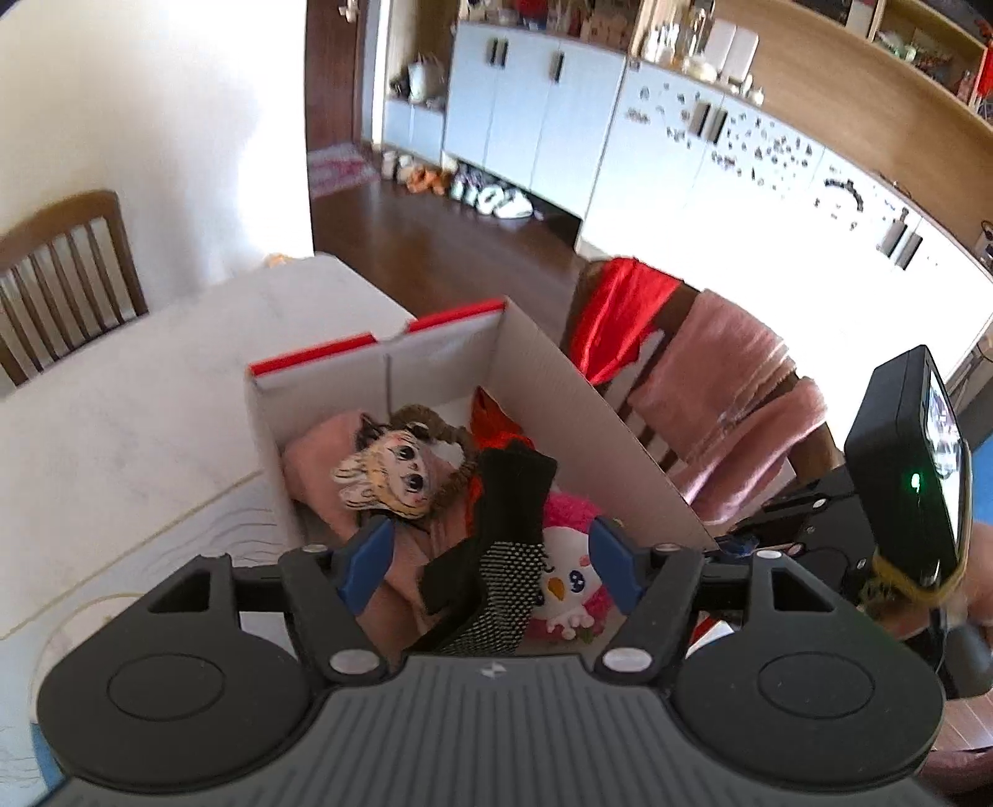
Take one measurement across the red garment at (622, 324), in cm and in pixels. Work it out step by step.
Physical span: about 9.7 cm
Endpoints: (587, 304), (646, 338)
Span in pixels = sqrt((646 - 587)^2 + (338 - 304)^2) = 68 px
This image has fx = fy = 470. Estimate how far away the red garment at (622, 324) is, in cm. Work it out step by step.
Distance = focal length * physical span / span in pixels = 470 * 9.7 / 68 = 67.0 cm
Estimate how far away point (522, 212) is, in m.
2.254
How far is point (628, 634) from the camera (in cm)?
6.6
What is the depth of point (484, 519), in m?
0.239
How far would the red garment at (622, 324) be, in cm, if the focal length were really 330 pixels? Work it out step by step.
Distance = focal length * physical span / span in pixels = 330 * 9.7 / 68 = 47.1 cm
